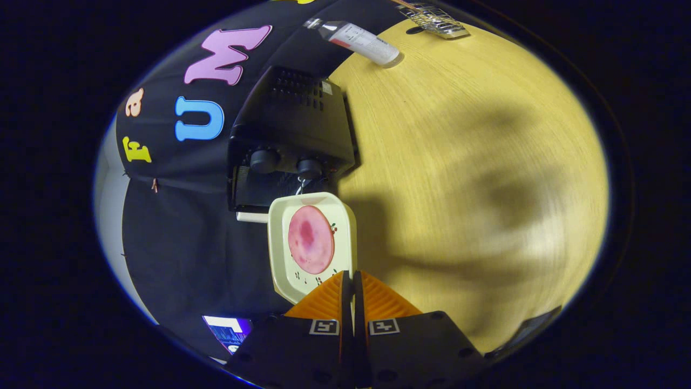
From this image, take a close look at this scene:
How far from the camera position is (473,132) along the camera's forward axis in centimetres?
13.3

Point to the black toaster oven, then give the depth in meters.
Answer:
(291, 116), 0.206 meters

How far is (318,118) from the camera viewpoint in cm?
23.5

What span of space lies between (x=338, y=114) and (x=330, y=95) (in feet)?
0.19

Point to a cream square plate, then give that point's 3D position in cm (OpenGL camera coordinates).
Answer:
[280, 253], at (-9.8, -8.4, -22.5)

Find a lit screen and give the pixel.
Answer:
(226, 328)

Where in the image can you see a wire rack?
[435, 19]

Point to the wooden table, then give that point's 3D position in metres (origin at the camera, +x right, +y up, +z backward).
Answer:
[459,161], at (0.109, 0.046, -0.150)

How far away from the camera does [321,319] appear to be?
0.244 ft

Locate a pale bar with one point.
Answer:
(252, 217)

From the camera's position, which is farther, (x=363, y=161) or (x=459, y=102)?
(x=363, y=161)

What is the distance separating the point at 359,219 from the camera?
0.28 meters

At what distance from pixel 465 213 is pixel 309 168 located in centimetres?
19.6

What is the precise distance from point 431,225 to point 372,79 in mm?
317

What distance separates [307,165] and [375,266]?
0.632ft

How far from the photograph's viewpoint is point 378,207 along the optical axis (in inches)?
9.73

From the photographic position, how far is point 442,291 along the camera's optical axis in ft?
0.50

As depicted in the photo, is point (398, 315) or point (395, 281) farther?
point (395, 281)

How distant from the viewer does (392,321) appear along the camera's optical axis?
65mm

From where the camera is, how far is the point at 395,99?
0.22 metres

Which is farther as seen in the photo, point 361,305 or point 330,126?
point 330,126

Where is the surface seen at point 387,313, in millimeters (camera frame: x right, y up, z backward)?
(20, -72, -78)

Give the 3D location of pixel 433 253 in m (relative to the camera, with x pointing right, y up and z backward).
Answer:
(0.091, -0.065, -0.171)
